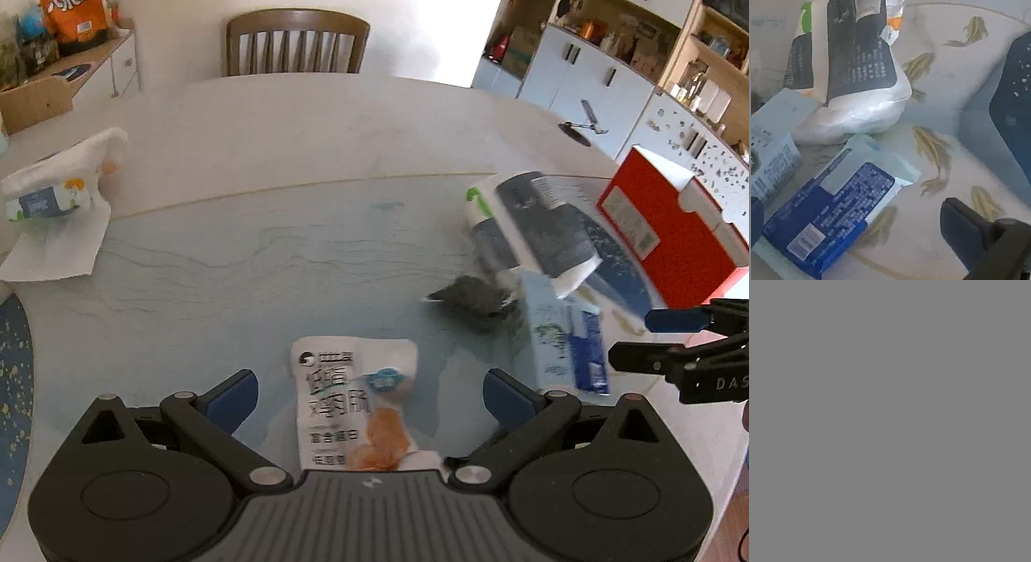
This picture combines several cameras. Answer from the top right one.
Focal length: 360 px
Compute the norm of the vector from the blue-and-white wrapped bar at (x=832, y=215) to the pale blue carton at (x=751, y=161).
54 mm
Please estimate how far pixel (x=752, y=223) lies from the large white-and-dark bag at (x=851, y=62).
123 mm
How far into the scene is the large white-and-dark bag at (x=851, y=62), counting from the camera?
211 mm
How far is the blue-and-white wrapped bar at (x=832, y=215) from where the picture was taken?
197 mm
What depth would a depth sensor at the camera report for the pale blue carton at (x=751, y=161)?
194 mm
